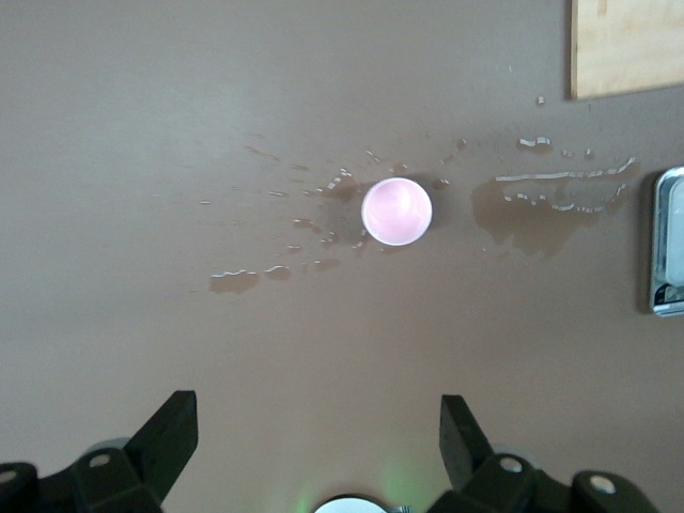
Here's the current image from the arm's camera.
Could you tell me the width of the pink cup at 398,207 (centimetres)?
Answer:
7.8 cm.
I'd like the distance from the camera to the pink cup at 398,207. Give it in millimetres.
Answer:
484 mm.
